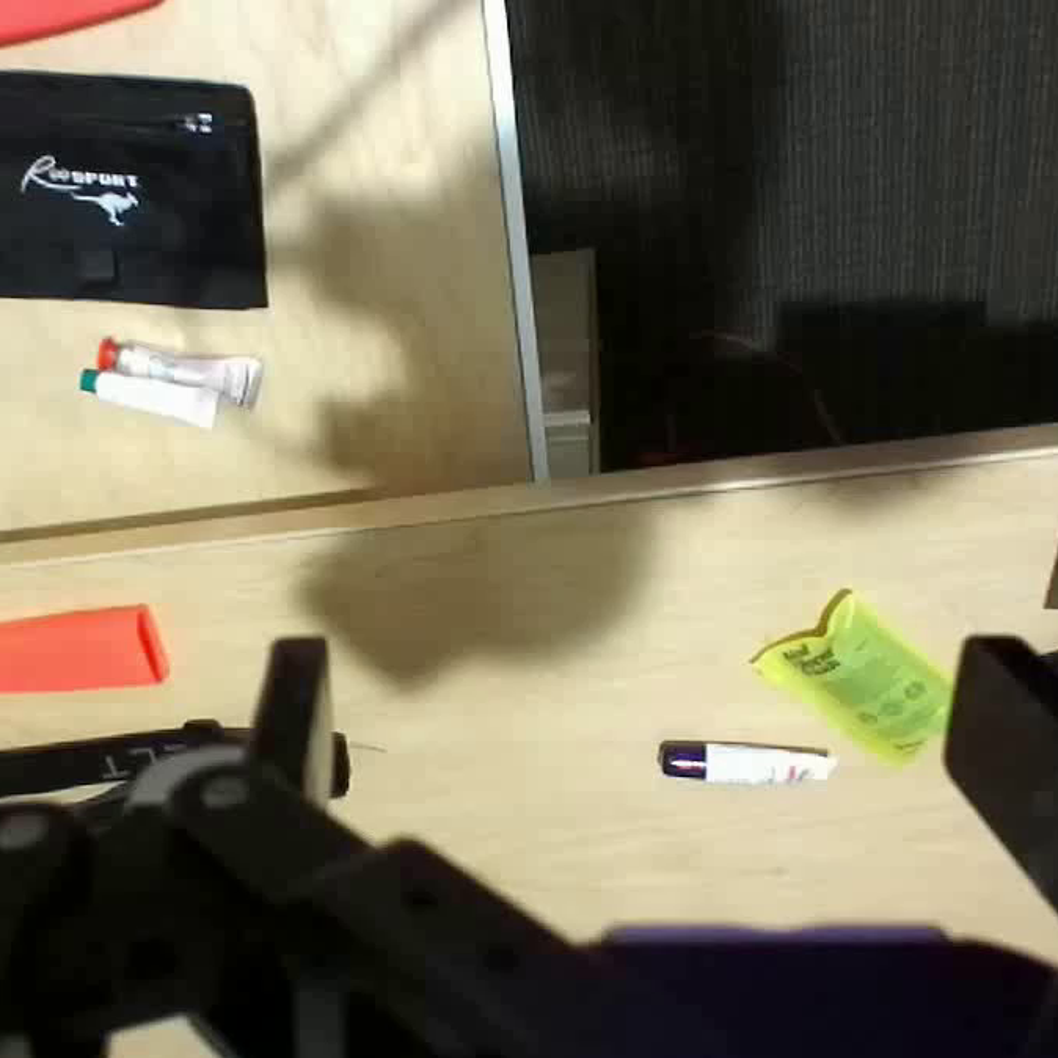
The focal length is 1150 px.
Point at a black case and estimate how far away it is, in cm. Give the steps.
Position in the image: (72, 175)
Edges: (68, 297), (80, 76)
Span in the image = sqrt((80 - 68)^2 + (297 - 76)^2) = 221 px
Physical span ≈ 10.4 cm
Distance = focal length * physical span / span in the image = 1150 * 10.4 / 221 = 54.1 cm
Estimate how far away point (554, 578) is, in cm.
54.5
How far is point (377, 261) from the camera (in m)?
0.552
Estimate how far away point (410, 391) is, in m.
0.585
